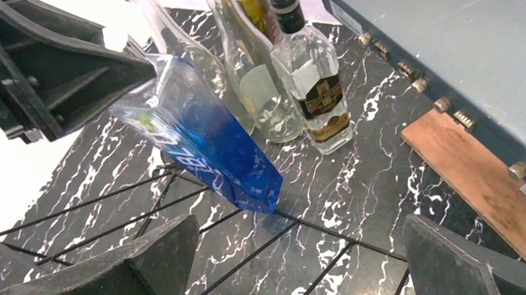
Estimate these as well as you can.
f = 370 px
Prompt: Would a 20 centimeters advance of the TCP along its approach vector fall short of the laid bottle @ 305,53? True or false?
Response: true

